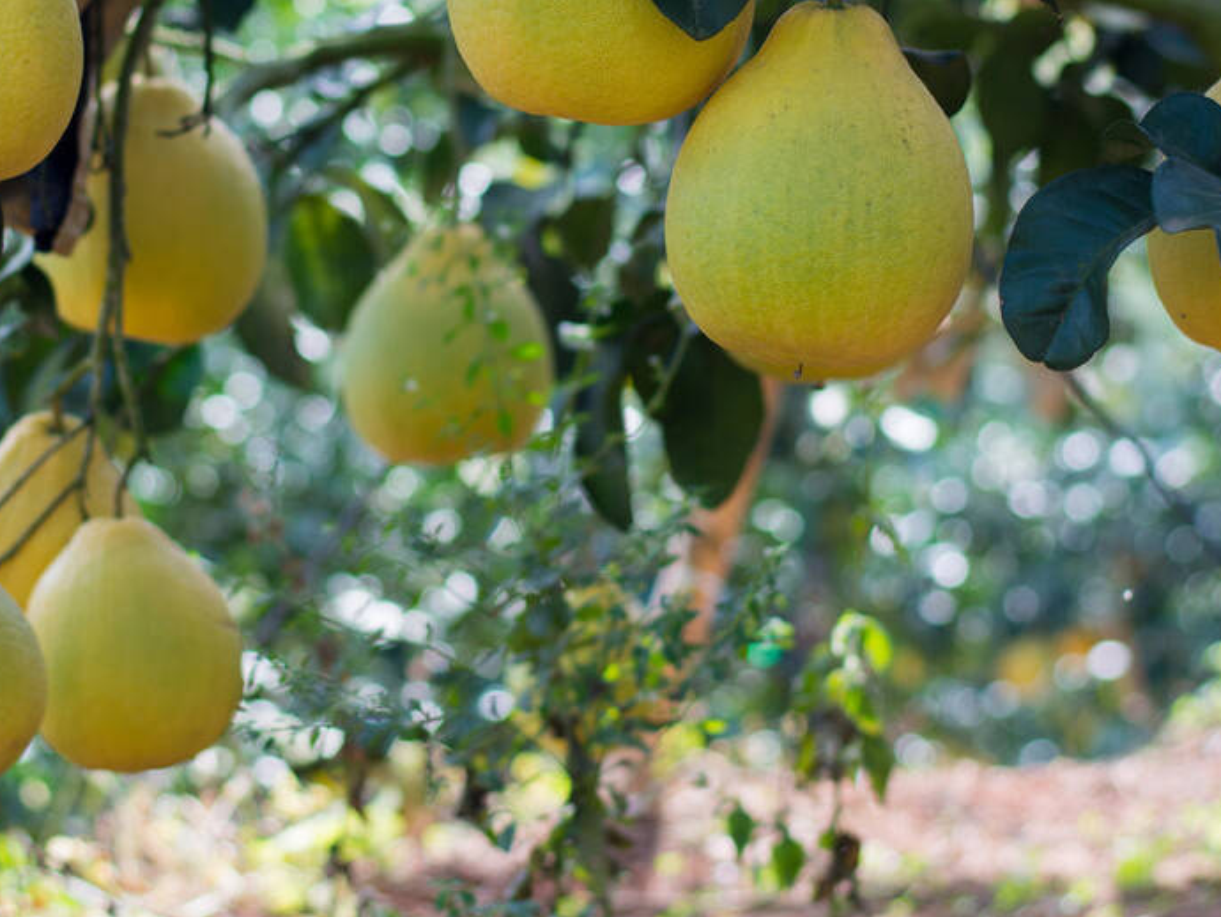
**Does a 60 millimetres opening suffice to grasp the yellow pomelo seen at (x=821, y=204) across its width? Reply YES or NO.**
NO.

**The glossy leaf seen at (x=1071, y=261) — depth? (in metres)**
1.231 metres.

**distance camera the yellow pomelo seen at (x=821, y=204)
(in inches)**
49.1 inches.

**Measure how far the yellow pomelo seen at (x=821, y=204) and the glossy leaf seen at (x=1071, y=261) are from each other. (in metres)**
0.112 metres.

